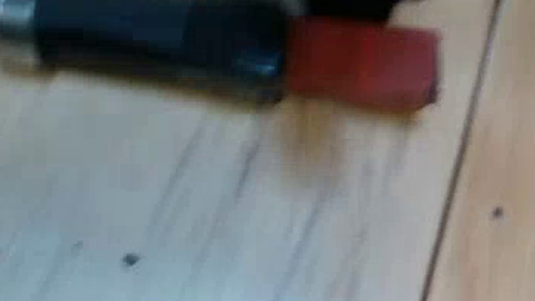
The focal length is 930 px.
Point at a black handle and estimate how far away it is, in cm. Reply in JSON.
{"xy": [218, 42], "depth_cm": 27.3}
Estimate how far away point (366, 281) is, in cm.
28.6
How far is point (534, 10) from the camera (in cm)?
31.9
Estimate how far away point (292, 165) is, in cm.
29.1
